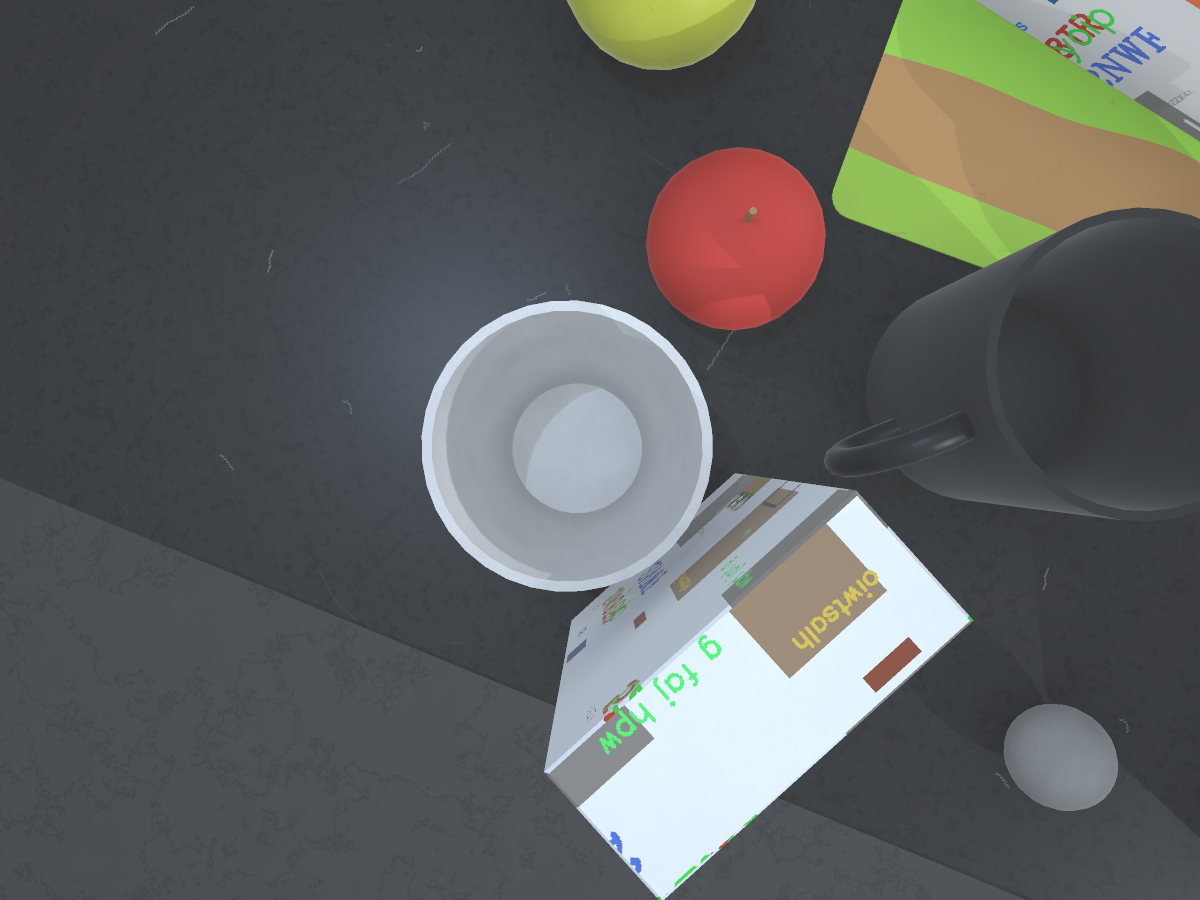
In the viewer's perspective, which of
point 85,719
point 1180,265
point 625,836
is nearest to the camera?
point 625,836

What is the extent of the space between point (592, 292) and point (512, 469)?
0.267ft

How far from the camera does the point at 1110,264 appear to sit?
29.6 cm

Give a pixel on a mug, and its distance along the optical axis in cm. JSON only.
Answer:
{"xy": [1059, 376], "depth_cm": 36.0}

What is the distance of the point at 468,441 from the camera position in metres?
0.294

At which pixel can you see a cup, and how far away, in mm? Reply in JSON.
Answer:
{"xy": [567, 446], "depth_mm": 361}

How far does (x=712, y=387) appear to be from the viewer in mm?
365

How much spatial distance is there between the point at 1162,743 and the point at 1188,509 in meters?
0.168

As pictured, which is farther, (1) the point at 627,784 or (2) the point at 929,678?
(2) the point at 929,678

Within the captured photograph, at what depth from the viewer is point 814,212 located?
313mm

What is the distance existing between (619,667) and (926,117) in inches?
10.81

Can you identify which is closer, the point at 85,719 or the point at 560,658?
the point at 560,658

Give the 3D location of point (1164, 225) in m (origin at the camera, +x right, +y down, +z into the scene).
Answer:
(0.165, -0.066, 0.255)

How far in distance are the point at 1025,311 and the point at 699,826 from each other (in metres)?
0.269

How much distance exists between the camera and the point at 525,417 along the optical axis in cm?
36.1

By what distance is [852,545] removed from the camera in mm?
189

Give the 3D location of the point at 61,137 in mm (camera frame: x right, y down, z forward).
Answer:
(-226, -131, 366)

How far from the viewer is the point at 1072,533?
0.364 metres

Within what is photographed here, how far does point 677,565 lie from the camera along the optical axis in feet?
0.923
